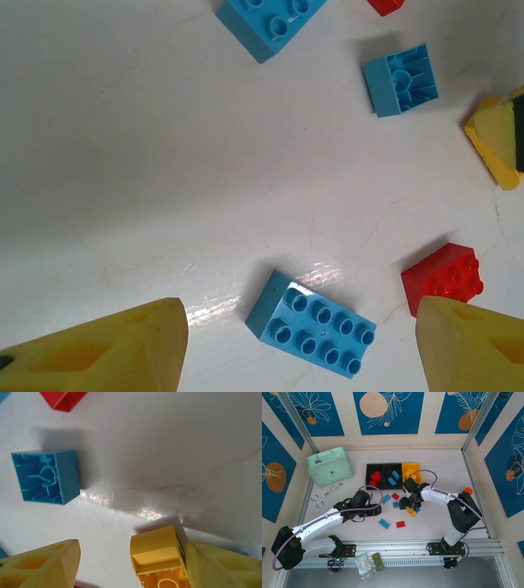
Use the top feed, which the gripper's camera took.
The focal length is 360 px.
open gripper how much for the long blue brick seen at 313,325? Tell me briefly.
The long blue brick seen at 313,325: about 1.2 inches.
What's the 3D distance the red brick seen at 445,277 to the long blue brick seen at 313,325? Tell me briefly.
About 3.7 inches, straight-line.
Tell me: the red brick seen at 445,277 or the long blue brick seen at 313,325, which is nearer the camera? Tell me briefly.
That's the long blue brick.
